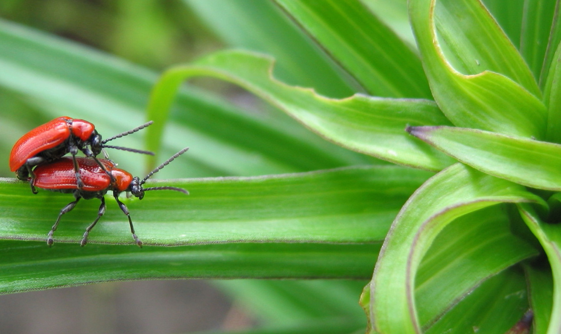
the mating beetle pair longest visible dimension: 0.012 metres
the beetle on top located at (61, 145) camera depth: 0.041 metres
distance the beetle on top located at (61, 145) to the leaf with chewed edge located at (325, 113): 0.019 metres
